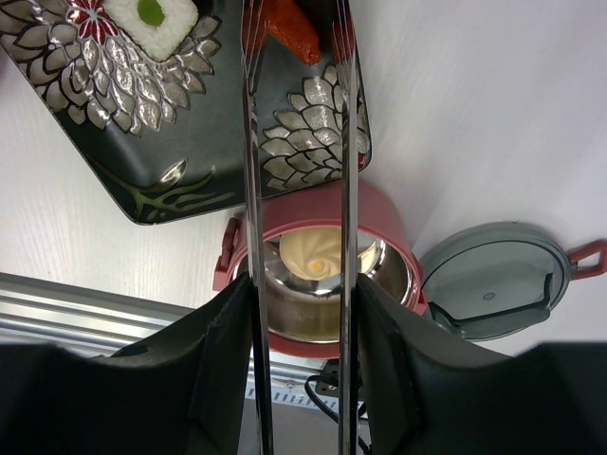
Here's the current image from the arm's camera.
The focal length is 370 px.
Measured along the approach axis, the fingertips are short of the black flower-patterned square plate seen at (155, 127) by 0.137 m.
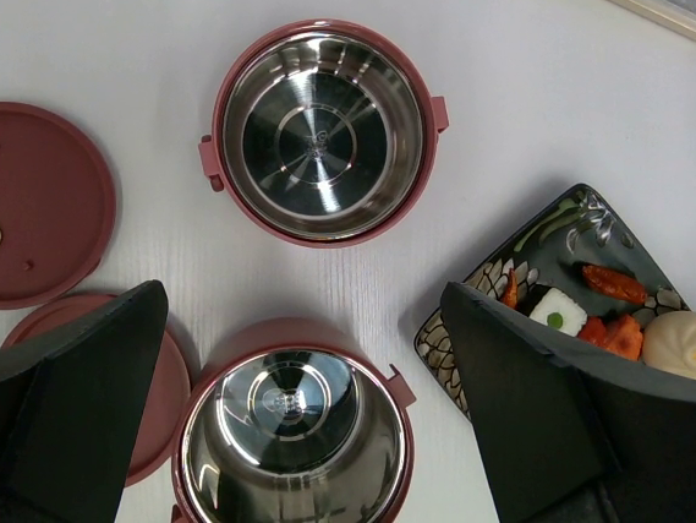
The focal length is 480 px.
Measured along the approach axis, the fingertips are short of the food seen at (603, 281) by 0.131 m.
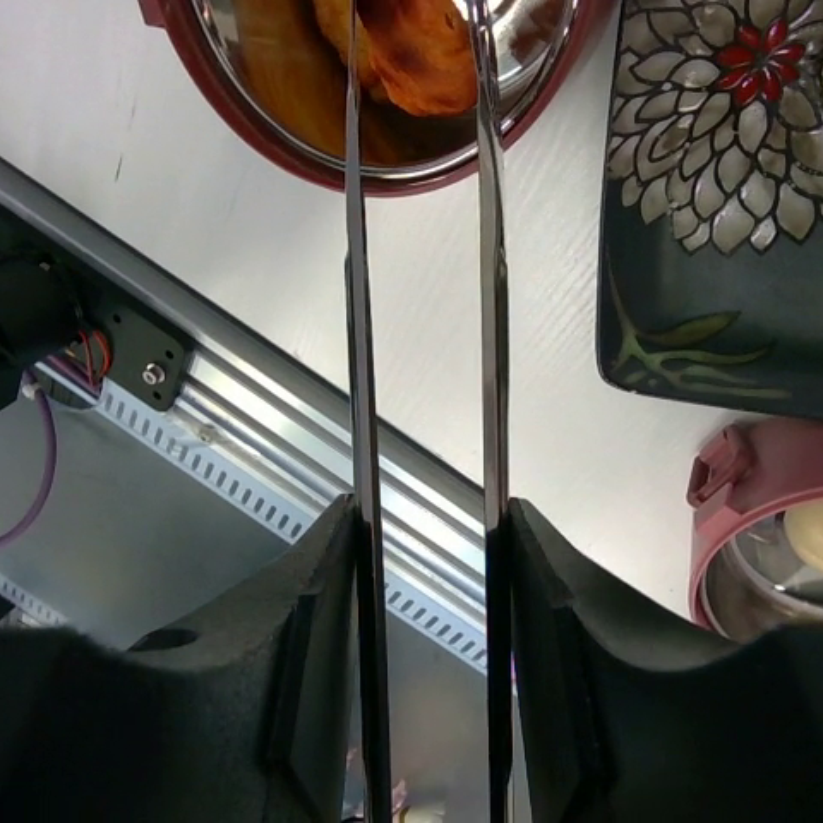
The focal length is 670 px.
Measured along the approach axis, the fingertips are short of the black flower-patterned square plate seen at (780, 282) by 0.142 m.
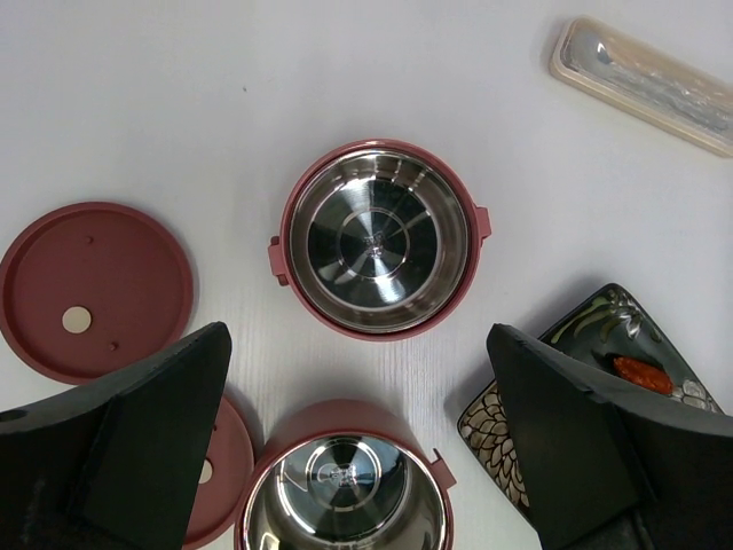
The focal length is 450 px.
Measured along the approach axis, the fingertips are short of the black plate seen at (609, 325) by 0.136 m.
